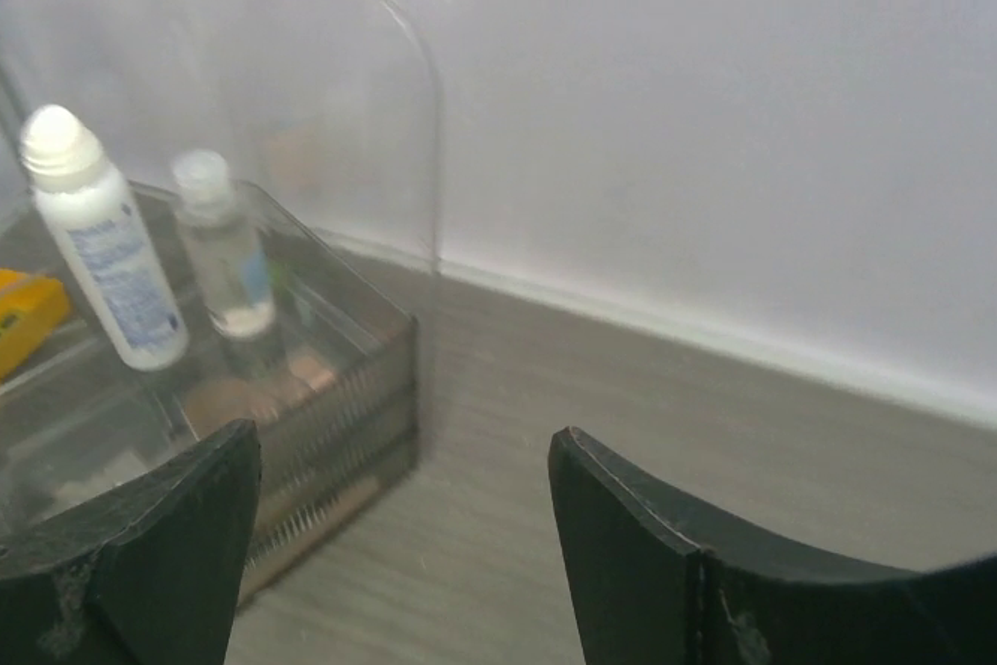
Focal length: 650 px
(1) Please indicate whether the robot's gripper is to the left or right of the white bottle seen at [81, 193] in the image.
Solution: right
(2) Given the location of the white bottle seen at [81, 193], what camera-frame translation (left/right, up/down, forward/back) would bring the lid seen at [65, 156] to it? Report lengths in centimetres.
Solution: 0.2 right, 1.4 down, 1.1 forward
